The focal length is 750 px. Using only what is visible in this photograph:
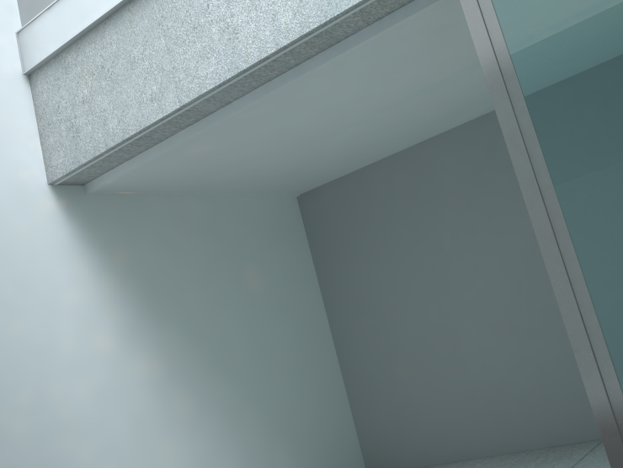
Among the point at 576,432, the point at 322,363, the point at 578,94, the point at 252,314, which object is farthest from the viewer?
the point at 322,363

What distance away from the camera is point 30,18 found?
4.05m

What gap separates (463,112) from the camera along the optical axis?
173 inches

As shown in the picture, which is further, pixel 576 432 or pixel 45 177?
pixel 576 432

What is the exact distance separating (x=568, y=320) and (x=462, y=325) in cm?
245

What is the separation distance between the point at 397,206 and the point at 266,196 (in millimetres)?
931

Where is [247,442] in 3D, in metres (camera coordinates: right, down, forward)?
(-0.36, 1.20, 4.48)

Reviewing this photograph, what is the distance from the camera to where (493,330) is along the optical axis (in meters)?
4.59

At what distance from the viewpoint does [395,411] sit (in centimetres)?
505

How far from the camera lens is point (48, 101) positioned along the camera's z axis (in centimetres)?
393

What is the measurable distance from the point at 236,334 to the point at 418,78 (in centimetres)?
199

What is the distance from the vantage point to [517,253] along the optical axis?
4469 mm

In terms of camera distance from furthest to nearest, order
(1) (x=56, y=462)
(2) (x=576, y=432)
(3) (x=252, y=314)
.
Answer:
(3) (x=252, y=314) > (2) (x=576, y=432) > (1) (x=56, y=462)

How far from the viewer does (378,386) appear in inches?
202

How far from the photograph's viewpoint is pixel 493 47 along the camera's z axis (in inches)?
95.1

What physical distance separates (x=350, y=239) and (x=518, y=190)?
1283 millimetres

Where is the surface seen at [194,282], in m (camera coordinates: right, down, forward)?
(-0.69, 0.29, 4.52)

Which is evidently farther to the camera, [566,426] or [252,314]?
[252,314]

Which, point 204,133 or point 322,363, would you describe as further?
point 322,363

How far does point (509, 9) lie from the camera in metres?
2.38

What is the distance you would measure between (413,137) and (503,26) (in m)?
2.28

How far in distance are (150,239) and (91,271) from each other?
17.8 inches

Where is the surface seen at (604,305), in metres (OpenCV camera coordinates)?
(0.89, 0.22, 2.24)
